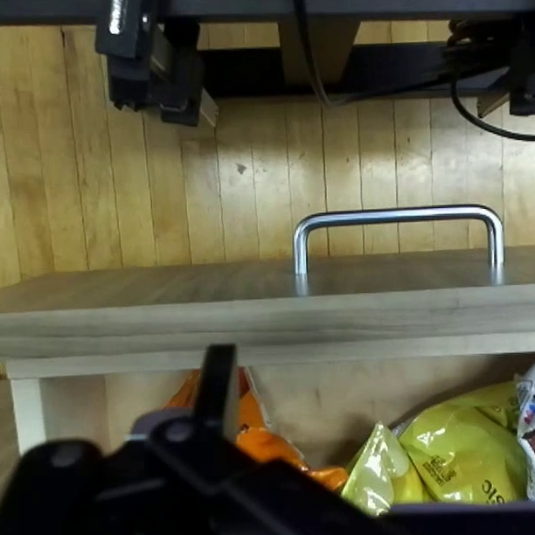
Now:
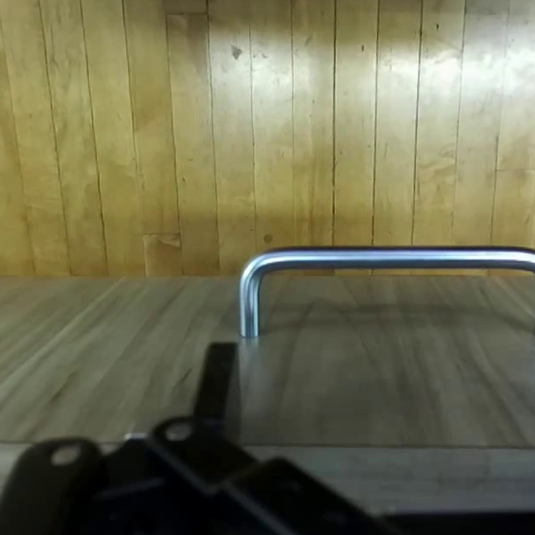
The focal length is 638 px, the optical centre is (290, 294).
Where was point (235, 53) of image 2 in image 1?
[240, 169]
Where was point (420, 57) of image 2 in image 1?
[396, 164]
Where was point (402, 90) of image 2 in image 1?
[383, 192]
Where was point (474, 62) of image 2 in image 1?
[441, 167]
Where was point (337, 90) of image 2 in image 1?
[328, 195]
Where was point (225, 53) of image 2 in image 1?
[232, 170]
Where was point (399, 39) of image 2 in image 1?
[377, 151]
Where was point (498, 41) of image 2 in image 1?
[460, 149]
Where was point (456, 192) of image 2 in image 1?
hidden
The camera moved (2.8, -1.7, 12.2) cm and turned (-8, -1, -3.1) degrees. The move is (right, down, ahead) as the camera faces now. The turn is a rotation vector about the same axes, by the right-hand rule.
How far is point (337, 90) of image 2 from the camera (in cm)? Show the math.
Same point in image 1: (328, 195)
Lens distortion: small
With the camera's turn undone = (328, 195) rotated by (8, 1, 3.1) degrees = (349, 104)
Disparity in y = 104 - 90 = 14 px
Pixels from centre = 104 - 294 = -190 px
Depth = (focal length · move down - pixels from centre · move ahead) / disparity = (638 · (-1.7) - (-190) · 12.2) / 14 = (-1084.6 - (-2318)) / 14 = 1233.4 / 14 = 88.1 cm
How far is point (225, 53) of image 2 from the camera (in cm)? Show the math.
Same point in image 1: (232, 170)
Lens distortion: small
With the camera's turn undone = (232, 170) rotated by (8, 1, 3.1) degrees = (251, 72)
Disparity in x = 251 - 225 = 26 px
Pixels from centre = 251 - 290 = -39 px
Depth = (focal length · move right - pixels from centre · move ahead) / disparity = (638 · 2.8 - (-39) · 12.2) / 26 = (1786.4 - (-475.8)) / 26 = 2262.2 / 26 = 87.0 cm
